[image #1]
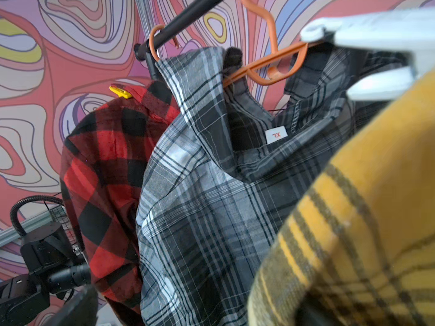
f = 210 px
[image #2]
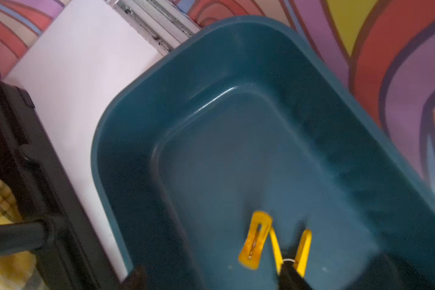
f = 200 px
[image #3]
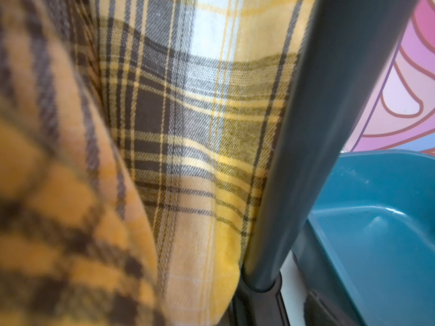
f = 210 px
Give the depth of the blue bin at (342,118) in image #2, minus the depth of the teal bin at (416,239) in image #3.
-76 mm
